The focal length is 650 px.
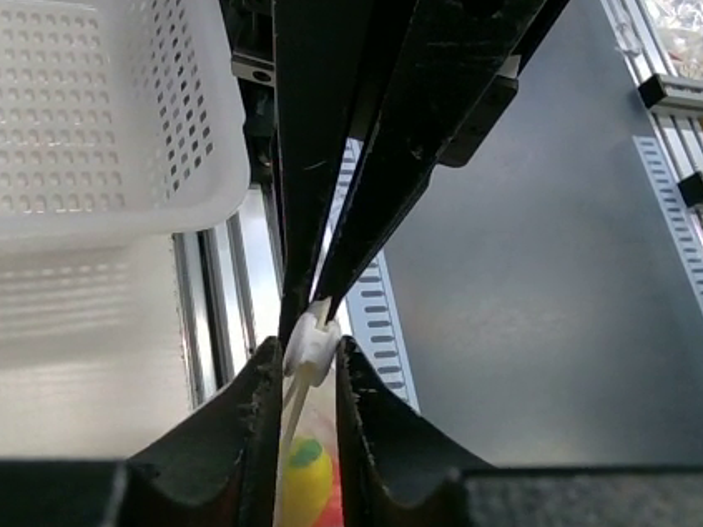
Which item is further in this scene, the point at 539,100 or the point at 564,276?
the point at 539,100

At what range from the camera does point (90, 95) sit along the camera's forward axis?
0.441 metres

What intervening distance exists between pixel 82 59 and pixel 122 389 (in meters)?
0.240

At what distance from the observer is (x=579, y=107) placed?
689 millimetres

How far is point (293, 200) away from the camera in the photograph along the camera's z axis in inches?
6.27

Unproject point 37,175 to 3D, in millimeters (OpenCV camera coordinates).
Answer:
(-200, -56, 402)

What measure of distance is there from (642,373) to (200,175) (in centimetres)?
42.0

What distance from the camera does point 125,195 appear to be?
42.2 centimetres

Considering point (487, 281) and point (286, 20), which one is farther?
point (487, 281)

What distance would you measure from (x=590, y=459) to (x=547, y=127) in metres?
0.321

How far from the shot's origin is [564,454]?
0.497 m

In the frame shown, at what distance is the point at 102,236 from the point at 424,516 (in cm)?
28.1

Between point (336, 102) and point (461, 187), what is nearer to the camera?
point (336, 102)

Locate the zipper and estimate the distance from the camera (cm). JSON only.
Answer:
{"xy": [313, 344], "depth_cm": 15.8}

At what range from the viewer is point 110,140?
0.434 meters

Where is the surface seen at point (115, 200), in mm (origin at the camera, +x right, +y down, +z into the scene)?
(-155, -41, 418)

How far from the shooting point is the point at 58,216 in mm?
293

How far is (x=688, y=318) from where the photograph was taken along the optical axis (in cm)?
62.9
